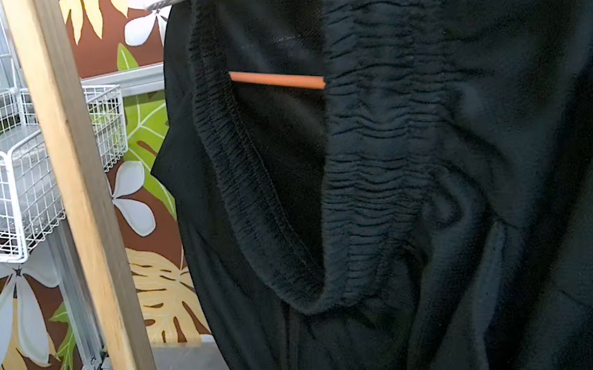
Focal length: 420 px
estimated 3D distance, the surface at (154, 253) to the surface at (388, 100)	52cm
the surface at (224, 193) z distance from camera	31cm
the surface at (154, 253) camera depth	63cm
